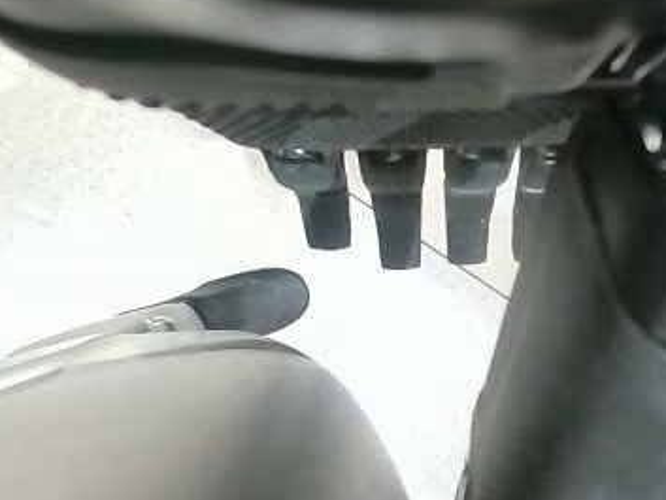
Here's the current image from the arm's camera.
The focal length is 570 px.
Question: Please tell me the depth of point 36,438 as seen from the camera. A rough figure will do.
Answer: Roughly 8 cm

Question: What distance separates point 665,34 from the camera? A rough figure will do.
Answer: Roughly 5 cm

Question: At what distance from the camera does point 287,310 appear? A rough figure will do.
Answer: Roughly 56 cm

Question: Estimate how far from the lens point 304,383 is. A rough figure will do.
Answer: Roughly 10 cm

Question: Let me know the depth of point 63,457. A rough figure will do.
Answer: Roughly 7 cm

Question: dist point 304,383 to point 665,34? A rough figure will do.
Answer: Roughly 7 cm

